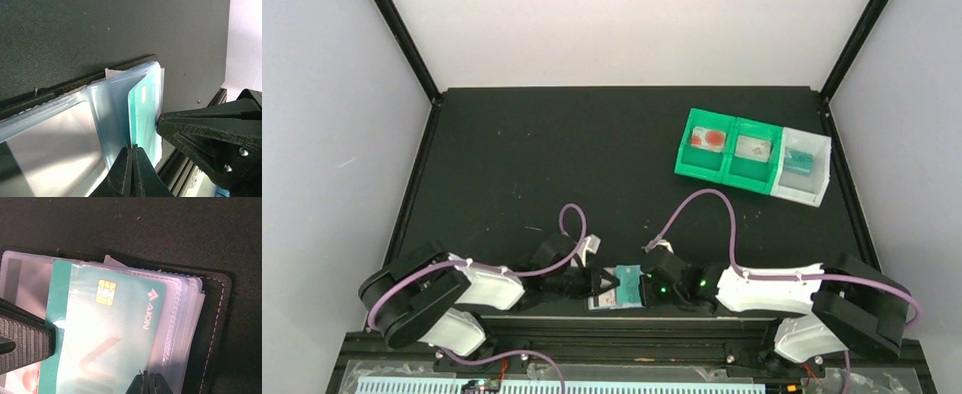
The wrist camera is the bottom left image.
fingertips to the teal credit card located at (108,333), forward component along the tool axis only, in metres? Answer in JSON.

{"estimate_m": 0.015}

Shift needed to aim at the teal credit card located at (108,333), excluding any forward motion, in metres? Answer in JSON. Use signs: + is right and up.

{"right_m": -0.020, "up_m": 0.018}

